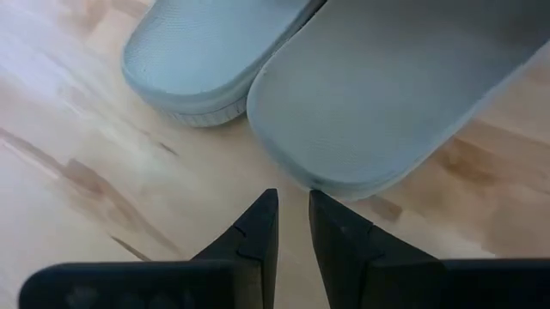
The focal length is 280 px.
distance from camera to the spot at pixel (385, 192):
0.137 m
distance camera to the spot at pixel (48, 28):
0.197 m
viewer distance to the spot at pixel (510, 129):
0.138 m
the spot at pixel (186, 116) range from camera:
0.139 m
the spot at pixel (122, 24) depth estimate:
0.188 m
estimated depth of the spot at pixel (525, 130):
0.136 m
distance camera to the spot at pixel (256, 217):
0.079 m
